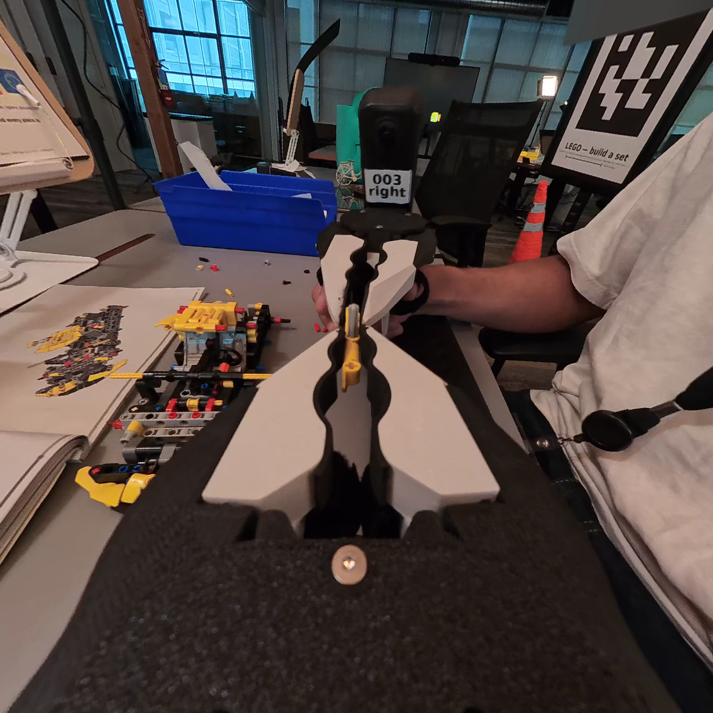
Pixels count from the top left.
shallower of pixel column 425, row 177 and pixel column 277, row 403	Pixel column 277, row 403
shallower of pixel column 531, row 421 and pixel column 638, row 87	Pixel column 531, row 421
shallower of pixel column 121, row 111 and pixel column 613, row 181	Pixel column 613, row 181
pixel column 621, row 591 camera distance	0.206 m
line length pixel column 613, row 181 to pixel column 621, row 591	0.678 m
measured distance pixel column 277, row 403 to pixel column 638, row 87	0.816 m
